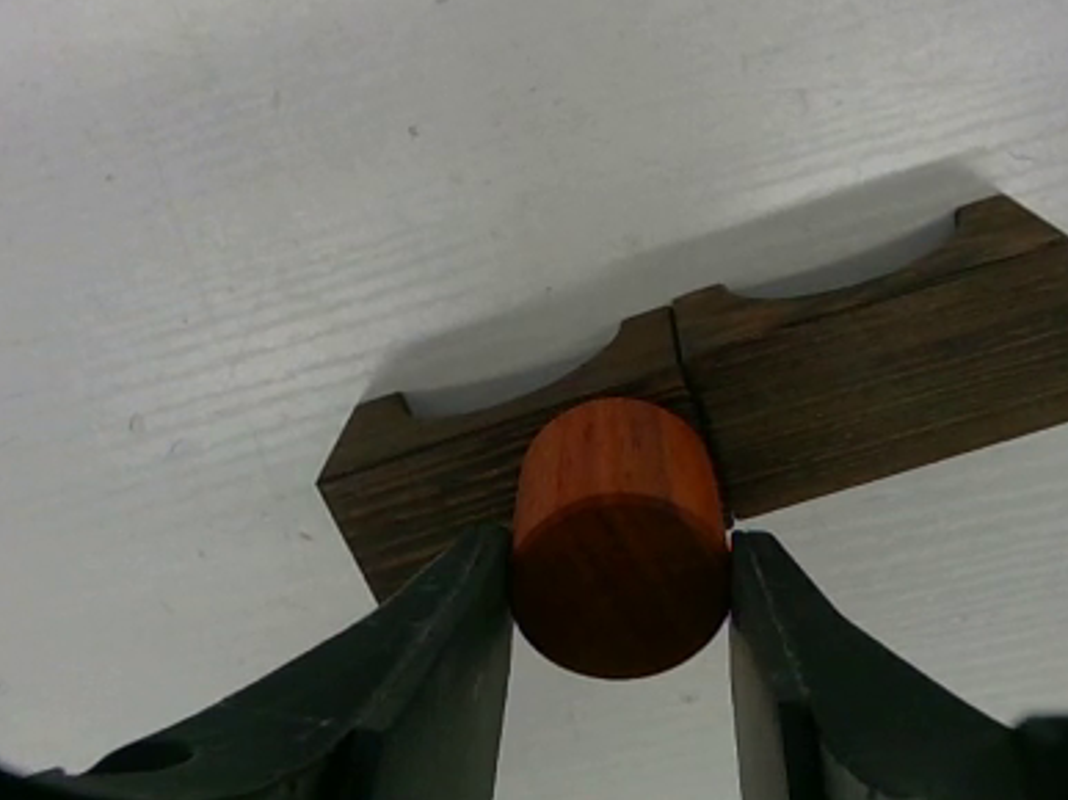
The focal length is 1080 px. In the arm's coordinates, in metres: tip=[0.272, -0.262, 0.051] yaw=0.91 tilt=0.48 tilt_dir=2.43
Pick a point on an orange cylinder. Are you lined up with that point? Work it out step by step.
Orange cylinder: pixel (616, 536)
Spot straight below the gripper: (609, 605)
Gap right in the picture ~ 0.002 m
Gap up in the picture ~ 0.013 m
Picture right, in the arm's axes = (cos(yaw), sin(yaw)) = (cos(0.91), sin(0.91)) = (0.614, 0.790)
Picture up, in the arm's axes = (-sin(yaw), cos(yaw)) = (-0.790, 0.614)
Move = gap right * picture right + gap up * picture up = 0.002 * (0.614, 0.790) + 0.013 * (-0.790, 0.614) = (-0.009, 0.010) m
Goal = tip + move = (0.272, -0.262) + (-0.009, 0.010) = (0.263, -0.252) m
Distance to move = sqrt((-0.009)**2 + 0.010**2) = 0.013 m
Lined up (within 0.02 m)? 0.013 < 0.02, so yes
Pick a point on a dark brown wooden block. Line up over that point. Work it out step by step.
Dark brown wooden block: pixel (931, 362)
Spot straight below the gripper: (609, 605)
Gap right in the picture ~ 0.050 m
Gap up in the picture ~ 0.027 m
Picture right, in the arm's axes = (cos(yaw), sin(yaw)) = (cos(0.91), sin(0.91)) = (0.614, 0.790)
Picture up, in the arm's axes = (-sin(yaw), cos(yaw)) = (-0.790, 0.614)
Move = gap right * picture right + gap up * picture up = 0.050 * (0.614, 0.790) + 0.027 * (-0.790, 0.614) = (0.009, 0.056) m
Goal = tip + move = (0.272, -0.262) + (0.009, 0.056) = (0.281, -0.206) m
Distance to move = sqrt(0.009**2 + 0.056**2) = 0.057 m
Lined up to begin with (within 0.02 m)? 0.057 >= 0.02, so no
